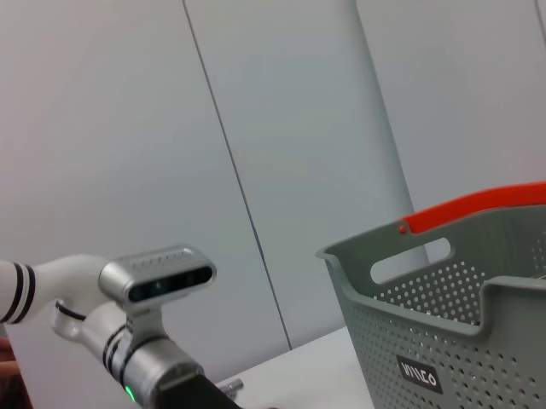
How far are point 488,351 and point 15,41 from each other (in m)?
0.729

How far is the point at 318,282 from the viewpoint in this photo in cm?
90.5

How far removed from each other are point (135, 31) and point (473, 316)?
62.6 centimetres

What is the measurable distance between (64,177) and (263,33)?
0.389 meters

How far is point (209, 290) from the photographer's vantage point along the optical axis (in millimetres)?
839

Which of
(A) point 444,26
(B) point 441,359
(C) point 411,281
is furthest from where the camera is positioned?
(A) point 444,26

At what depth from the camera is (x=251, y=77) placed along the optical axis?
854mm

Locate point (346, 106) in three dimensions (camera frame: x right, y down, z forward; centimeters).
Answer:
(12.1, -17.8, 91.1)

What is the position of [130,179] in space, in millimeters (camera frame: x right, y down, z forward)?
(-227, -42, 796)

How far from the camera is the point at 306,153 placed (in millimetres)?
892

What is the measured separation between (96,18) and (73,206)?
282mm

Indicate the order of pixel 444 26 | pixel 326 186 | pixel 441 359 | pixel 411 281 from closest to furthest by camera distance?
pixel 441 359 < pixel 411 281 < pixel 444 26 < pixel 326 186

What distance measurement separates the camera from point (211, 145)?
0.835 metres

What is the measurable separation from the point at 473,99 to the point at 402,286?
290 mm

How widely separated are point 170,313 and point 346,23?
1.887 feet

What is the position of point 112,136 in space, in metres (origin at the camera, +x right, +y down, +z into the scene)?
(-0.251, -0.106, 0.786)

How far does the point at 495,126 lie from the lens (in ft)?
2.271

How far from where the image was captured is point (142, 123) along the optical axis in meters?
0.800

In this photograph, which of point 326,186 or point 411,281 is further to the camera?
point 326,186

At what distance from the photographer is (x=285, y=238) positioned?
883 mm

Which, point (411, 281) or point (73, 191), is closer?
point (411, 281)

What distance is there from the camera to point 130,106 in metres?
0.793

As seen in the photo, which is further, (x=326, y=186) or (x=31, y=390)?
(x=326, y=186)
